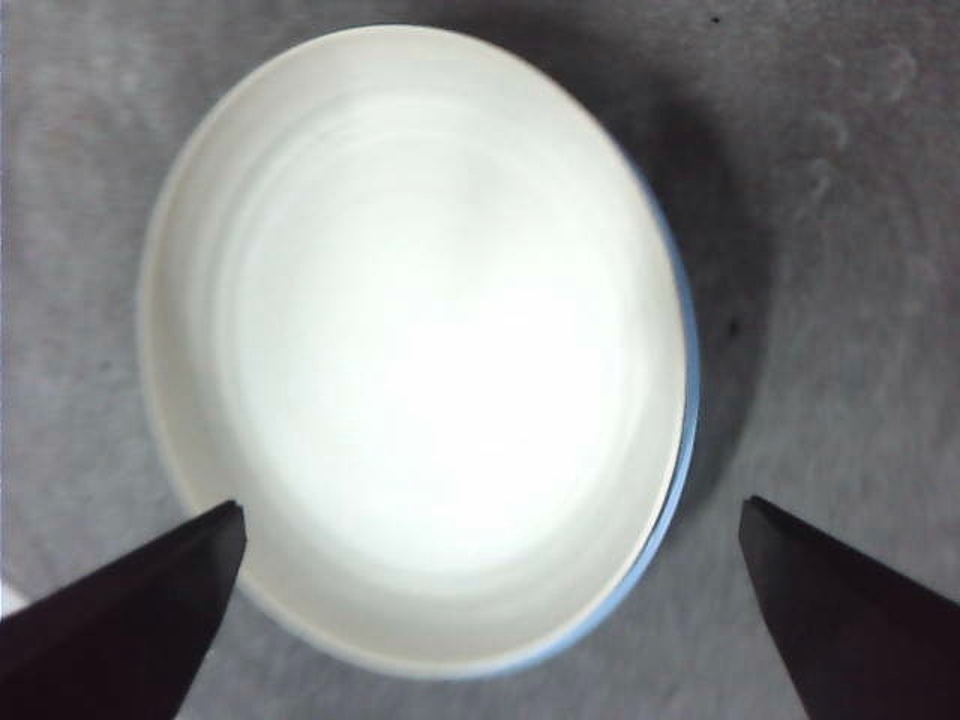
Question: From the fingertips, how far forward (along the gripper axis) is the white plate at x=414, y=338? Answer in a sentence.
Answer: The fingertips would come level with the white plate at x=414, y=338 after a forward move of 12.8 cm.

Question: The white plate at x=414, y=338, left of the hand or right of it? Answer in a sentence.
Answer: Compared with the jaws, the white plate at x=414, y=338 is off to the left.

